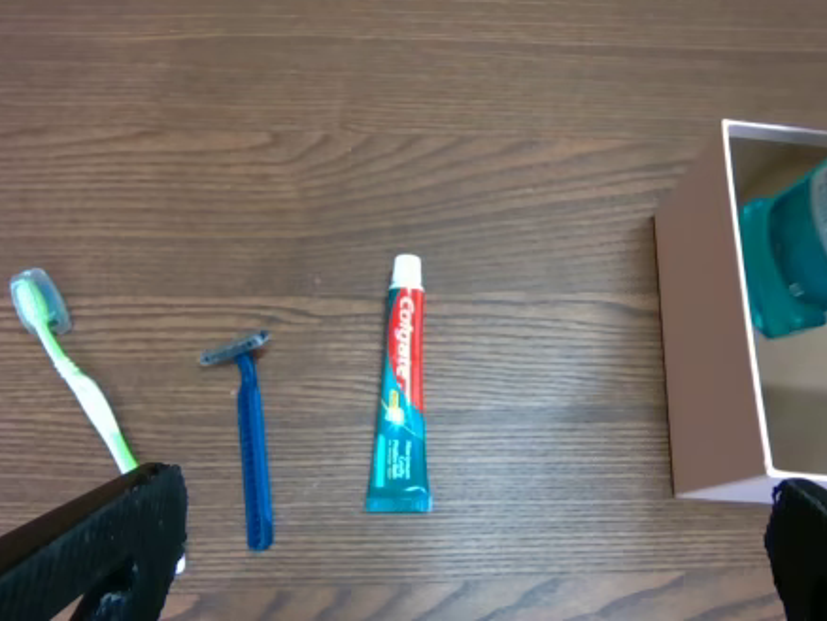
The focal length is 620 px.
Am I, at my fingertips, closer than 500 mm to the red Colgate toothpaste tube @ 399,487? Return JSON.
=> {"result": true}
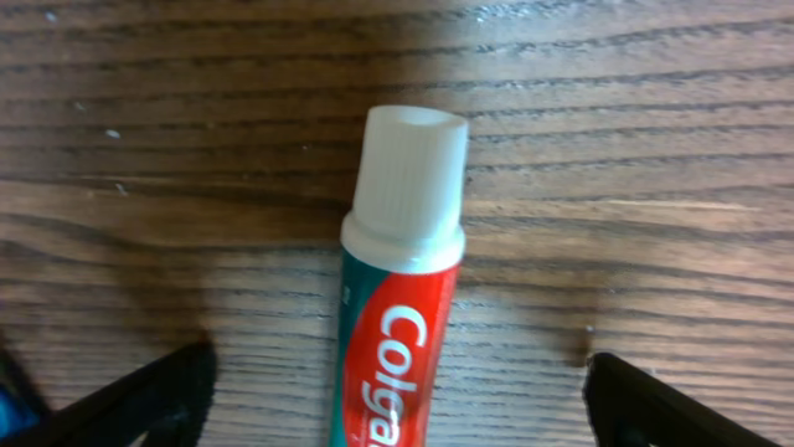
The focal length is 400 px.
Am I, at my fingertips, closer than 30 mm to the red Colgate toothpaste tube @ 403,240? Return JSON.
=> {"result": false}
